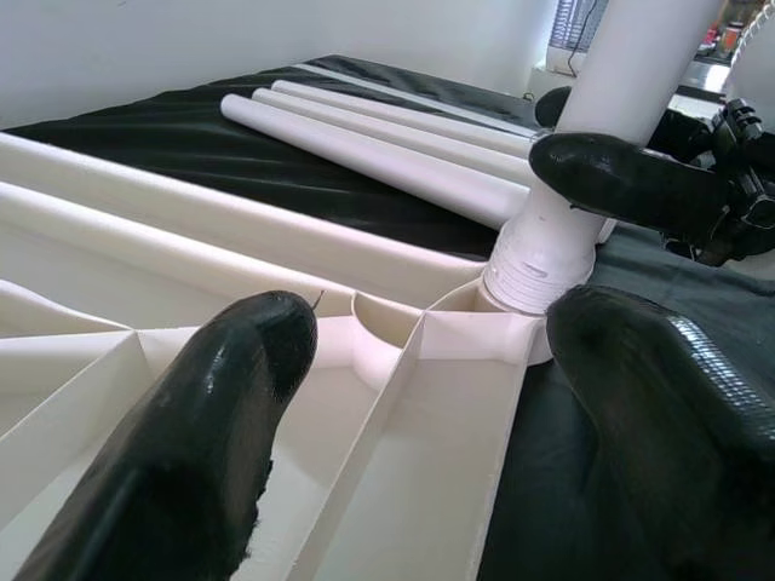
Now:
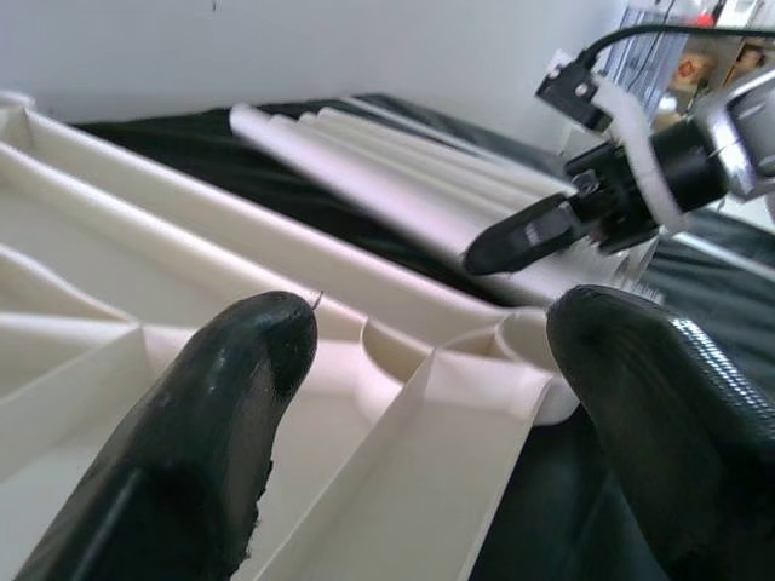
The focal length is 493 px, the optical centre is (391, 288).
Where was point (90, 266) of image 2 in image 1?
[73, 279]
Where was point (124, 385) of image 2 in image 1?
[131, 390]
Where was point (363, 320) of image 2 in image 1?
[353, 292]
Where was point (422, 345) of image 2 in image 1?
[411, 308]
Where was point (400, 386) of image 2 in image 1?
[397, 353]
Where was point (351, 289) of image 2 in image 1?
[335, 263]
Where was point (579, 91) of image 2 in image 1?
moved
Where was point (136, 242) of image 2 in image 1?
[114, 248]
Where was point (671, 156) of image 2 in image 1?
moved
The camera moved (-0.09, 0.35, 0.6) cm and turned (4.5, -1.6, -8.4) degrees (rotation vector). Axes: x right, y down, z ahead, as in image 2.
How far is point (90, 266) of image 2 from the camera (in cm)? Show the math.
Match in image 1: (73, 279)
Lens distortion: small
Corrected for the turn = (73, 279) rotated by (-4.5, 1.6, 8.4) degrees = (95, 273)
Shift in y = 273 - 266 = 7 px, too small to triangulate
Estimated depth ~ 28.9 cm
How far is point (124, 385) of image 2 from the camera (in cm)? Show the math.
Match in image 1: (131, 390)
Lens distortion: small
Corrected for the turn = (131, 390) rotated by (-4.5, 1.6, 8.4) degrees = (129, 391)
Shift in y = 391 - 385 = 6 px, too small to triangulate
Estimated depth ~ 20.8 cm
